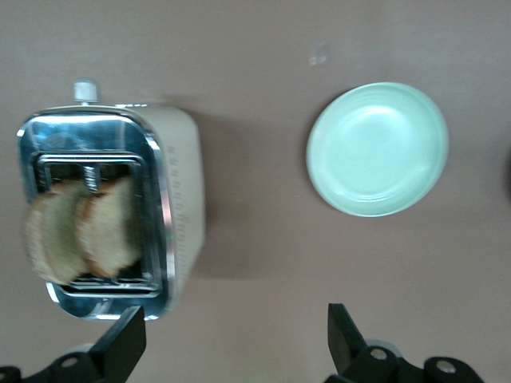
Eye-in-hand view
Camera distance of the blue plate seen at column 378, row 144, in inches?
About 18.4 in
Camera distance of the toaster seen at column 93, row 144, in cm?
About 30.3 cm
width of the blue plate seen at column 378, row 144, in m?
About 0.205 m
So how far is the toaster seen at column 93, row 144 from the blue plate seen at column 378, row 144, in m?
About 0.383 m
